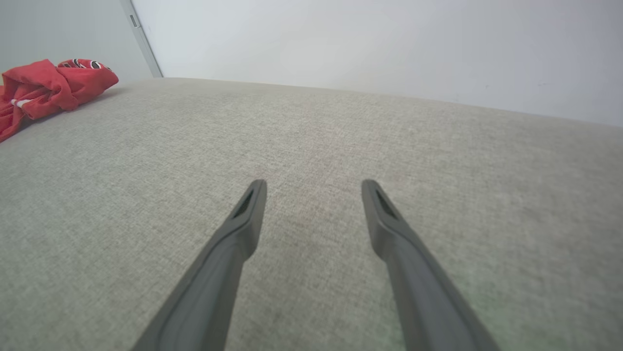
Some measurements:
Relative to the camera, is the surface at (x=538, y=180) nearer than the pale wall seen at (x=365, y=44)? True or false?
True

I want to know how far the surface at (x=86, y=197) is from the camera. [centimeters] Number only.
14.7

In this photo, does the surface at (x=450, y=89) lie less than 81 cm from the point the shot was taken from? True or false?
True

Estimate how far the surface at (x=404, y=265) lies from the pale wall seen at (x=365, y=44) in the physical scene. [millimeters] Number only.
454

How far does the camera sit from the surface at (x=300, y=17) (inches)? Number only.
18.4

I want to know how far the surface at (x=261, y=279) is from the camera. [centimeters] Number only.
9.4

